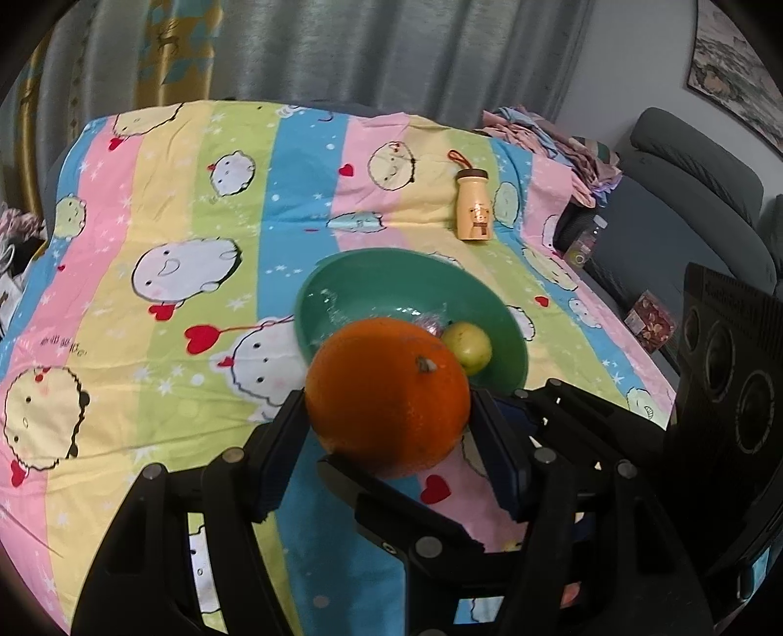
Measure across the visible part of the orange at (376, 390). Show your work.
Physical span ≈ 5.8 cm
Endpoints: (313, 360), (462, 432)
Span in pixels = √((462 − 313)² + (432 − 360)²) = 165 px
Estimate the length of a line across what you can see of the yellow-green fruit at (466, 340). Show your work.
Physical span ≈ 5.3 cm
Endpoints: (454, 323), (485, 366)
Span in pixels = √((485 − 454)² + (366 − 323)²) = 53 px
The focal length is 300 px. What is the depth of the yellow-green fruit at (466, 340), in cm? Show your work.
Distance = focal length × physical span ÷ span in pixels = 300 × 5.3 ÷ 53 = 30.0 cm
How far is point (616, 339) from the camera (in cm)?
48.3
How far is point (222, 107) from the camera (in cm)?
35.2
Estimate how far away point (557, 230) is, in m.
0.768
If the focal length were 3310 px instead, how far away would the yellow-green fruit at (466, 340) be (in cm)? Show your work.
Distance = focal length × physical span ÷ span in pixels = 3310 × 5.3 ÷ 53 = 331.0 cm
